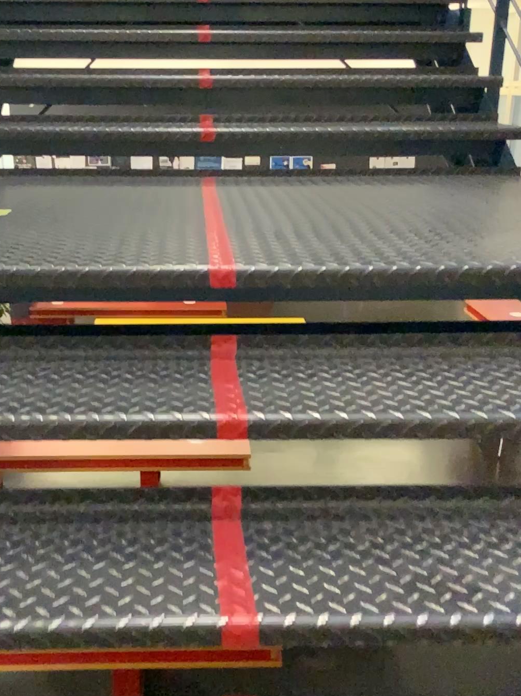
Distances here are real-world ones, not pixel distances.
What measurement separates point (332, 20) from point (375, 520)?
2.89 metres

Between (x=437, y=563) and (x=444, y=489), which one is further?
(x=444, y=489)

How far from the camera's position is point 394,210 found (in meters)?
2.15

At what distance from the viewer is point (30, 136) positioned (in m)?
2.95

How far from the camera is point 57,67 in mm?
3306

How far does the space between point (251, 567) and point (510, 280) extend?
770 millimetres

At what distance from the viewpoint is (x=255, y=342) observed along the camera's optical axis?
1579 millimetres

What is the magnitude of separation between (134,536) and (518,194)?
1.63m

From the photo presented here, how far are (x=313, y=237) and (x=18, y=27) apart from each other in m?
2.25

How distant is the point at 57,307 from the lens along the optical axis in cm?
156

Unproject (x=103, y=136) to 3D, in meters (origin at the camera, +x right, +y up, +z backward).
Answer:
(-0.56, 0.75, -2.92)

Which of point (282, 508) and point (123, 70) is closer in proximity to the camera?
point (282, 508)

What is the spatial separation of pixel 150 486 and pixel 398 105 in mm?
2326

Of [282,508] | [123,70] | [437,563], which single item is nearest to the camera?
[437,563]

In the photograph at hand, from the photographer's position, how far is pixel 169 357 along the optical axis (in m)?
1.50

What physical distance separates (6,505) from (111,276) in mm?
479

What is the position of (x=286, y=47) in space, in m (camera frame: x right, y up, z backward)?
(0.11, 1.27, -3.55)

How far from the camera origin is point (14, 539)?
1230 millimetres

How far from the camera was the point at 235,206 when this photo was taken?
85.5 inches

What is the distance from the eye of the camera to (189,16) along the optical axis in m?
3.67

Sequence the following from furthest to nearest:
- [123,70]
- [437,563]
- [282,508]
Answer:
[123,70] > [282,508] > [437,563]

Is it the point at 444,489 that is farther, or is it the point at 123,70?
the point at 123,70

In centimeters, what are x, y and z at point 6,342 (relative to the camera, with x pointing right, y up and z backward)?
(-48, 1, -154)
